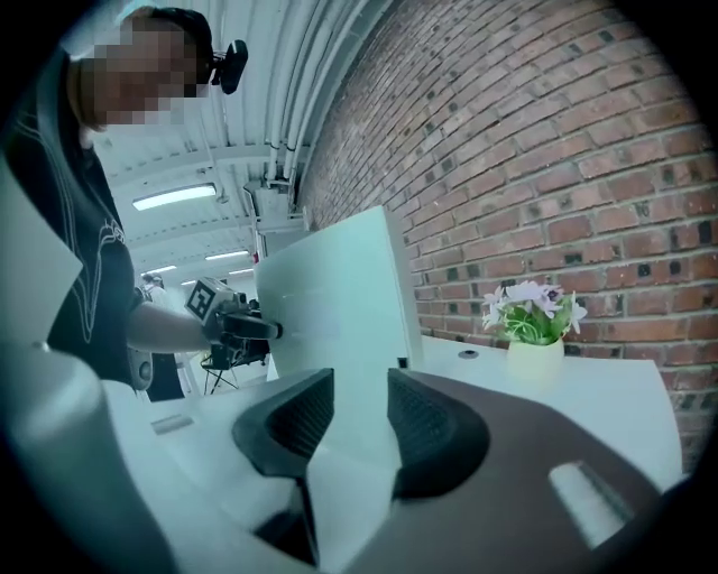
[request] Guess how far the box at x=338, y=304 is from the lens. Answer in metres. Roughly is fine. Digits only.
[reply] 0.19
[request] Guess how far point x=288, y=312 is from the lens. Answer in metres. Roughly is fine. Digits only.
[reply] 0.23
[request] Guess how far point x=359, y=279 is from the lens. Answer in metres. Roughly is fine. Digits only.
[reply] 0.17
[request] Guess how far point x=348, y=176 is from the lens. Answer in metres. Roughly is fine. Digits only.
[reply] 1.02
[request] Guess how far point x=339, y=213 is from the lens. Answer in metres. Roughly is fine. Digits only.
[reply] 1.24
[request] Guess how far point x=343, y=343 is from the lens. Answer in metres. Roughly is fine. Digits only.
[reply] 0.19
